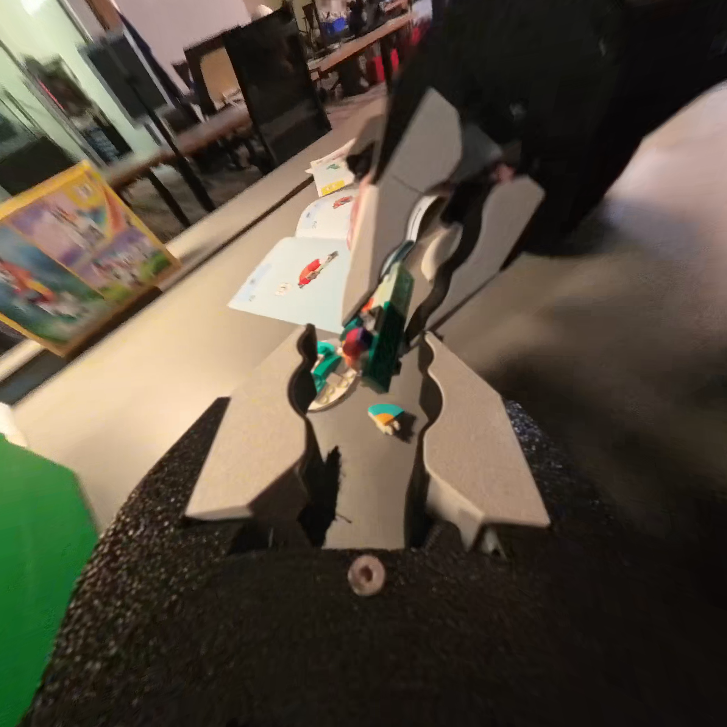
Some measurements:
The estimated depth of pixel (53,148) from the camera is 2195 millimeters.
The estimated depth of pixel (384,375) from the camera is 143 millimeters.
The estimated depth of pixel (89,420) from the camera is 291 millimeters.
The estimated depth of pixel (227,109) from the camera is 2334 millimeters.
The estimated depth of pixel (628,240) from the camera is 220 millimeters.
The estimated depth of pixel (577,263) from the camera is 222 millimeters.
